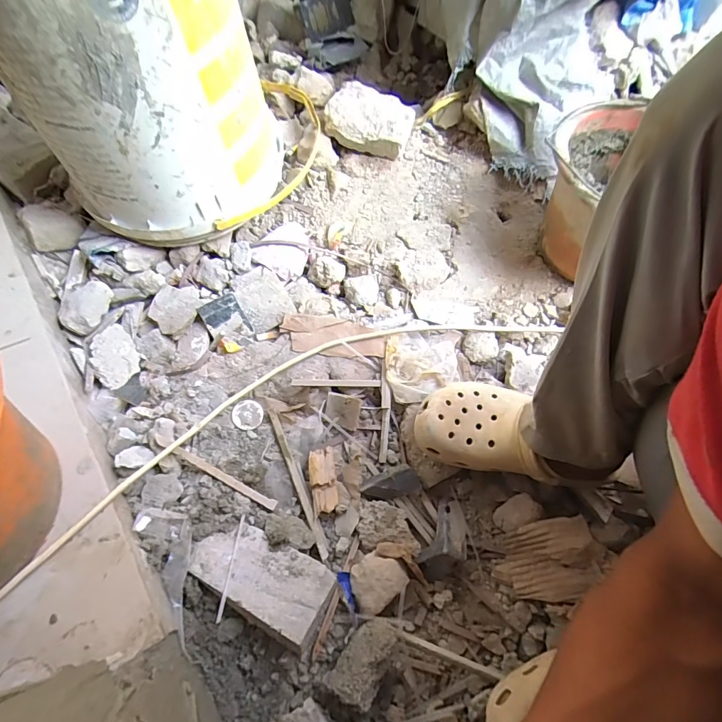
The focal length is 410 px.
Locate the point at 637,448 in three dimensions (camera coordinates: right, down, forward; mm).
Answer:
(272, 86, 407)

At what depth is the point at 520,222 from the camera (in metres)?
0.679

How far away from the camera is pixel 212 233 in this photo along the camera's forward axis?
586mm

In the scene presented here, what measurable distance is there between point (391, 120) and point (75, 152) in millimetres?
437

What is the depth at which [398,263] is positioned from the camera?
2.076ft

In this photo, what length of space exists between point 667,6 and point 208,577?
122.1 centimetres

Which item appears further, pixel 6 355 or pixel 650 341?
pixel 6 355

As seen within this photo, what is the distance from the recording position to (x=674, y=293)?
246 millimetres

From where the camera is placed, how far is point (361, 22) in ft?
2.533

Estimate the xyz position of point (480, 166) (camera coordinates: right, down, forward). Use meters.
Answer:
(0.196, -0.319, 0.680)

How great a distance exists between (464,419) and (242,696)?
1.217ft

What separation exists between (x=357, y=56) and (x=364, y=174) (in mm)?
278

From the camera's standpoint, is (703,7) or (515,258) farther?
(703,7)

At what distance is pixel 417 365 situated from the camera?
563 millimetres

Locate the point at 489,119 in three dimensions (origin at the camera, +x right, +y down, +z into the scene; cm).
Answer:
(20.3, -38.1, 65.3)

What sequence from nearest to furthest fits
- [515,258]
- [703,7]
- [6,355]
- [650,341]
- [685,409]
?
[685,409] → [650,341] → [6,355] → [515,258] → [703,7]

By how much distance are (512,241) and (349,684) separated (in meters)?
0.627

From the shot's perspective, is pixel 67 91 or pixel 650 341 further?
pixel 67 91

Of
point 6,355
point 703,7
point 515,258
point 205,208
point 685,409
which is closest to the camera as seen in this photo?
point 685,409

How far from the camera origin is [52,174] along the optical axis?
2.163 feet

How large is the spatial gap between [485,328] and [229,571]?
0.439 m

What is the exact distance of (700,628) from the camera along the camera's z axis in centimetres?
24.7

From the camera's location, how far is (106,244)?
1.919ft
